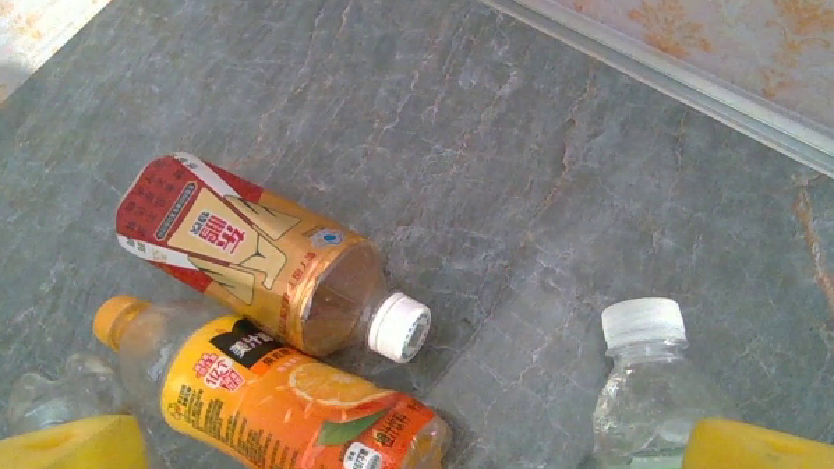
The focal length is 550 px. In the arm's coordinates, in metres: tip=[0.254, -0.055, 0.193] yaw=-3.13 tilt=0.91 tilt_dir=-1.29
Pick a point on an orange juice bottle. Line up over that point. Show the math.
Orange juice bottle: at (353, 450)
Going straight down, the gripper lands at: (541, 463)
Offset right in the image ≈ -0.065 m
Offset up in the image ≈ 0.004 m
Image right, in the arm's axes = (cos(yaw), sin(yaw)) = (cos(-3.13), sin(-3.13)) = (-1.000, -0.012)
Image up, in the arm's axes = (-sin(yaw), cos(yaw)) = (0.012, -1.000)
Move = offset right × image right + offset up × image up = -0.065 × (-1.000, -0.012) + 0.004 × (0.012, -1.000) = (0.065, -0.003) m
New position = tip + move = (0.254, -0.055) + (0.065, -0.003) = (0.319, -0.058) m
Length of the move = √(0.065² + (-0.003)²) = 0.065 m
Already lined up (within 0.02 m)? 0.065 ≥ 0.02, so no
